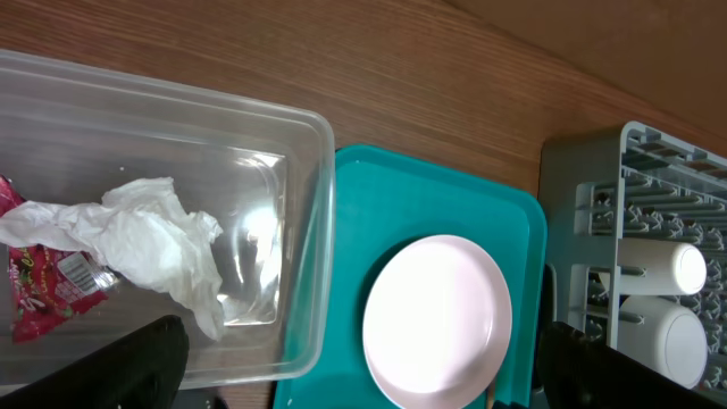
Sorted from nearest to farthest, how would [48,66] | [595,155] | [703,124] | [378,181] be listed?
[48,66] < [378,181] < [595,155] < [703,124]

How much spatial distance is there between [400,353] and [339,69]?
0.306m

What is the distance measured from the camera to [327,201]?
26.3cm

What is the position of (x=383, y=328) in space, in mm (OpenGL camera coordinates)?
(19, -127, -381)

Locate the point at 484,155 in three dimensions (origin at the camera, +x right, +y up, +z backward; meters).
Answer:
(0.147, 0.063, -0.456)

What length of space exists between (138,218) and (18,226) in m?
0.069

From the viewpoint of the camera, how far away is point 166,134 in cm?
31.6

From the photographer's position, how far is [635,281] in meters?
0.426

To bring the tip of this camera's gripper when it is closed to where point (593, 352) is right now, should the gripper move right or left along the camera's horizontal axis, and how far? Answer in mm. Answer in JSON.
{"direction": "right", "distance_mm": 47}

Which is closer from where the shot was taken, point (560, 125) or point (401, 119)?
point (401, 119)

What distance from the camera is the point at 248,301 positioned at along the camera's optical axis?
13.17 inches

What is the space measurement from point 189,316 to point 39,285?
0.105 m

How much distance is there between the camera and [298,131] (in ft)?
0.922

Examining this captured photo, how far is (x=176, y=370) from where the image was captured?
0.297 ft

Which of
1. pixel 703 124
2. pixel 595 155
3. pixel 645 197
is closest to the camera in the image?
pixel 595 155

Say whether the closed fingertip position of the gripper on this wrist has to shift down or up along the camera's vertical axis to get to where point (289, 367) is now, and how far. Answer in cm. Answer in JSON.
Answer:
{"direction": "down", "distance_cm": 7.8}

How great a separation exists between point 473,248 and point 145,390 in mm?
370

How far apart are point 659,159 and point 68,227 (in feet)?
2.052

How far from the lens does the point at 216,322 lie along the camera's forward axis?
11.55 inches

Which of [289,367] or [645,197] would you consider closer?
[289,367]

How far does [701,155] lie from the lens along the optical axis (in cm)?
46.1

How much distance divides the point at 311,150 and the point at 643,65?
50.4cm

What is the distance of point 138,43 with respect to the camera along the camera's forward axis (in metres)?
0.317

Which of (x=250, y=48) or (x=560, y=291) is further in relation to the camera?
(x=560, y=291)

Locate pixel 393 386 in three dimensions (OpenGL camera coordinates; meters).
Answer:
(0.029, -0.186, -0.378)

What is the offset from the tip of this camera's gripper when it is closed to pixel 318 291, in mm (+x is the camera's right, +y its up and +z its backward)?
(-32, -26, -163)

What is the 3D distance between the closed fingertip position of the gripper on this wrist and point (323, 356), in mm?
288
